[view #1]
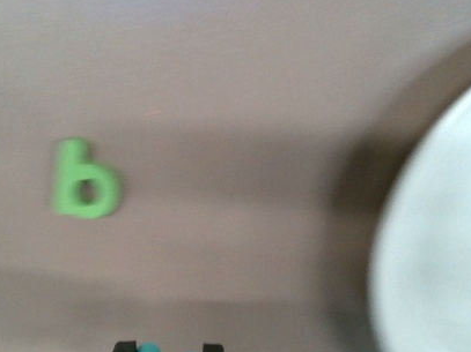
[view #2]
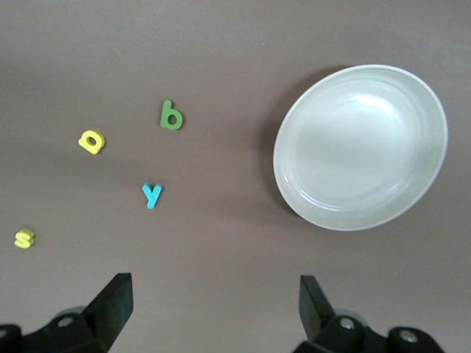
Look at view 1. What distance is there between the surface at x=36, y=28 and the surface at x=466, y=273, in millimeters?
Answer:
About 215 mm
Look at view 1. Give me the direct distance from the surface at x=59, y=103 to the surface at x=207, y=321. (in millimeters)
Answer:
About 120 mm
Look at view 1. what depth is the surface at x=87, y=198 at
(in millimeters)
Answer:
About 190 mm
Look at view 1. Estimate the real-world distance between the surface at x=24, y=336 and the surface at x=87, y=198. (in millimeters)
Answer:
About 78 mm
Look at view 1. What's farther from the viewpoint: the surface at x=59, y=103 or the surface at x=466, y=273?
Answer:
The surface at x=466, y=273
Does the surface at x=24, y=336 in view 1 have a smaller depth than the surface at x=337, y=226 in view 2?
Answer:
Yes
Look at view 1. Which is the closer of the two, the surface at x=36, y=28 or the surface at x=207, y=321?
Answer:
The surface at x=36, y=28
